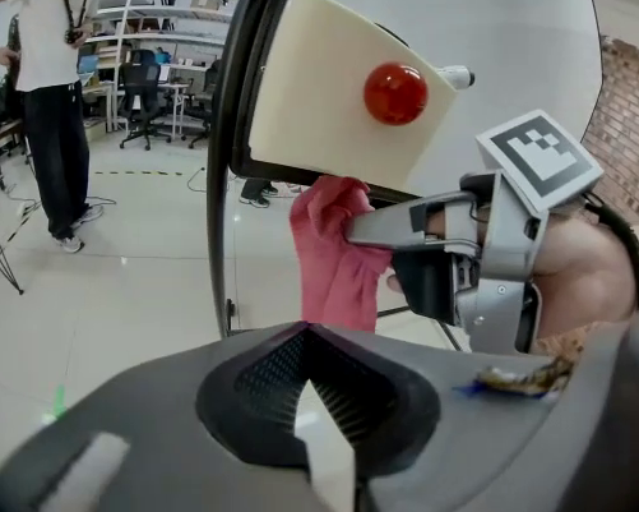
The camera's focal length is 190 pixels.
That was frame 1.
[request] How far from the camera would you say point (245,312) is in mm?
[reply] 891
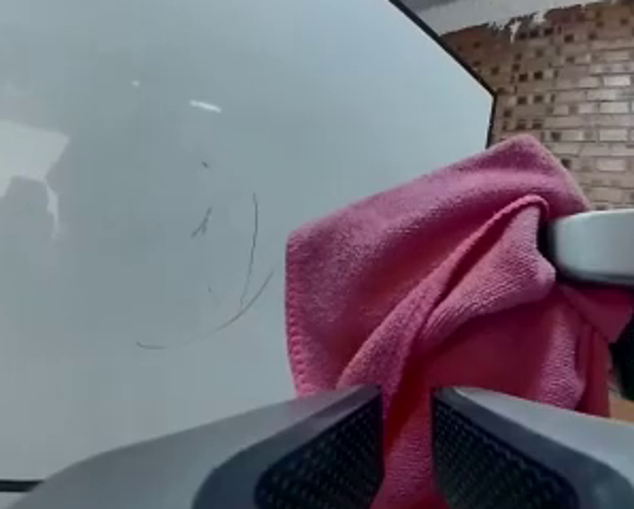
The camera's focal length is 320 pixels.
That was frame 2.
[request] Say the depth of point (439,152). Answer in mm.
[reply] 653
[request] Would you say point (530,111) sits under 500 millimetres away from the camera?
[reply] no
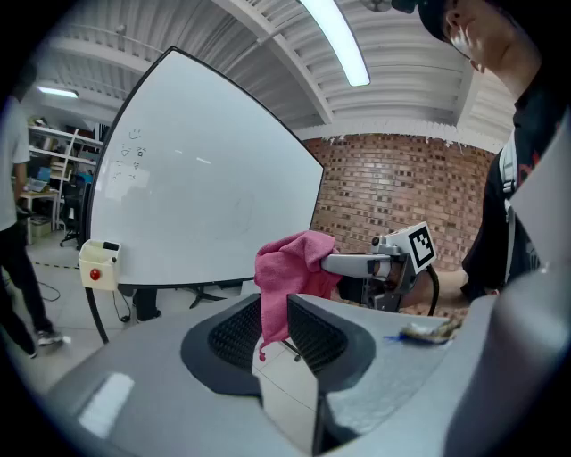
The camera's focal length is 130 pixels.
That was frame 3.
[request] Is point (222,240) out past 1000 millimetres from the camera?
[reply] no
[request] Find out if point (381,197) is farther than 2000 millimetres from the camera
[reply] no
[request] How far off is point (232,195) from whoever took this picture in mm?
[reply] 559
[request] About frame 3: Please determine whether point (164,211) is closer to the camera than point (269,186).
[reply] yes
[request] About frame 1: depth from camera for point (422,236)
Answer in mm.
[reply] 103
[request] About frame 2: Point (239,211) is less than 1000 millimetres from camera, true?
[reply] yes
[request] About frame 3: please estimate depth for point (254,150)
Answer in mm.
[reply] 582
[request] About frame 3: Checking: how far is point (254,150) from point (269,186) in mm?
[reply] 200
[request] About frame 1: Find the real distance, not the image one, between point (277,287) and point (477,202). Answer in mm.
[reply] 1001
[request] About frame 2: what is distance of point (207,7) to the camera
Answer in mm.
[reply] 388
